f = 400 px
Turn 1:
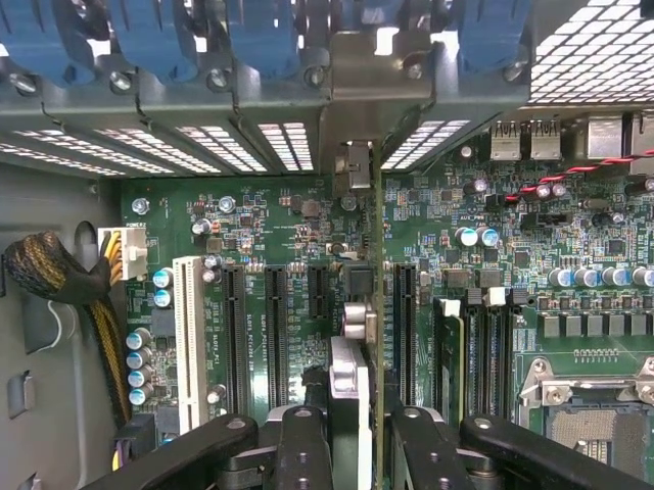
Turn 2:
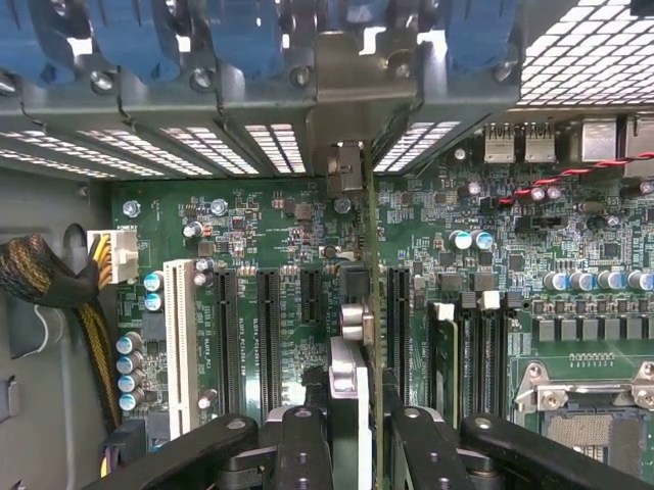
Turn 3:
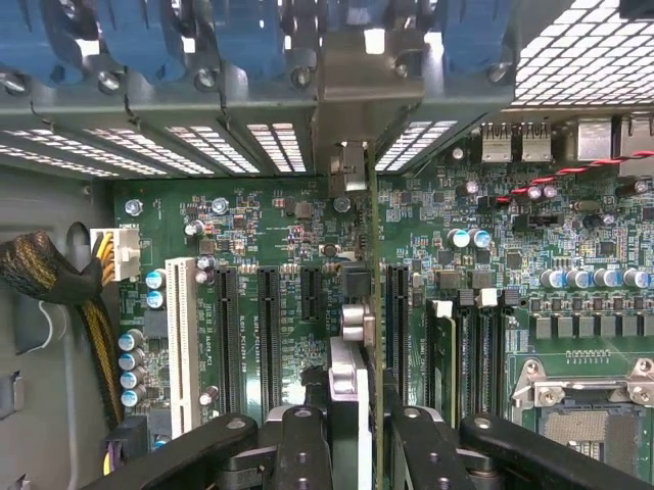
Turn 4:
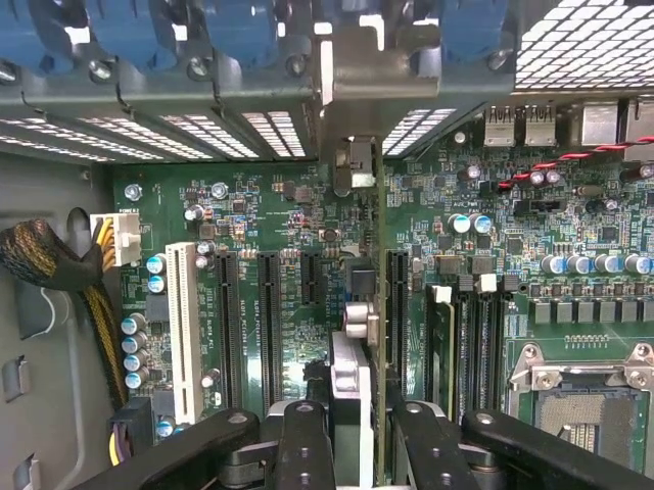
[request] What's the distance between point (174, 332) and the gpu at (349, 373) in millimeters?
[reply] Just about 105 mm.
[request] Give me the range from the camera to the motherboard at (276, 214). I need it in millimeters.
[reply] 195 mm from the camera.
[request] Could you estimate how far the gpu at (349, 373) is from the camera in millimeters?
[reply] About 118 mm.
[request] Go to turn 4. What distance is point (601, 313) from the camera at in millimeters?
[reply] About 192 mm.
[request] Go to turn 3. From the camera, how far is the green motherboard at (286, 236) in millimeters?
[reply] Maybe 196 mm.
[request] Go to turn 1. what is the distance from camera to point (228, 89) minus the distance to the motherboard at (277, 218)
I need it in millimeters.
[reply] Just about -111 mm.
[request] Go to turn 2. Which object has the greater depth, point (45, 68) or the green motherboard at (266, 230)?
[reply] It's the green motherboard at (266, 230).
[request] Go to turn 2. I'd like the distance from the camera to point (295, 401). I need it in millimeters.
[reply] Roughly 195 mm.
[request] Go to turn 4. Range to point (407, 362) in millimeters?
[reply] About 198 mm from the camera.
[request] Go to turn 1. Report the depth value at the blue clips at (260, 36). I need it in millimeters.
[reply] It's 71 mm away.
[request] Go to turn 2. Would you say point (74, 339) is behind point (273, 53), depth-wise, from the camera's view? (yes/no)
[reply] yes
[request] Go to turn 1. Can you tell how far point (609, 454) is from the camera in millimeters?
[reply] I'd estimate 198 mm.
